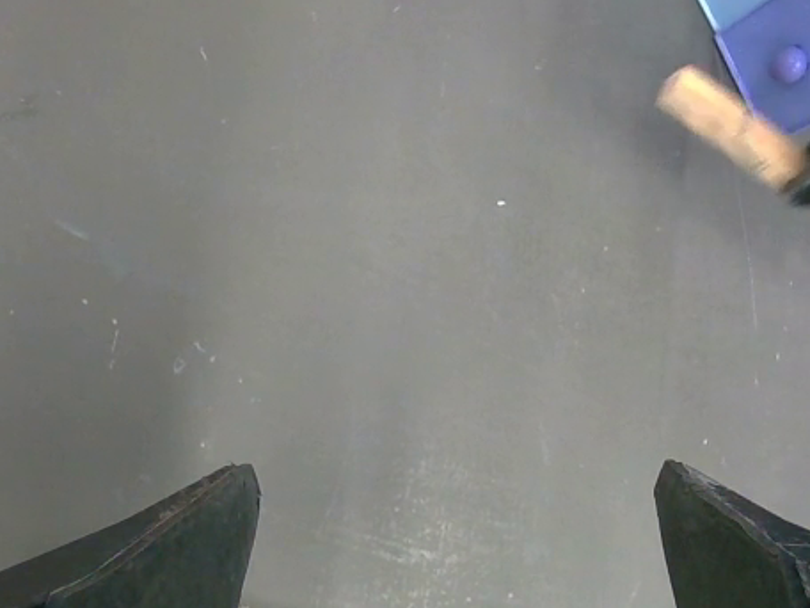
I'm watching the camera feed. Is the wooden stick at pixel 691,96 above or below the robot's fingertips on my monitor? above
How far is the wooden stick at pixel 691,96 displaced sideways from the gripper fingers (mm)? 102 mm right
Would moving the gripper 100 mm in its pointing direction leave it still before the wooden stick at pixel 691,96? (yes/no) yes
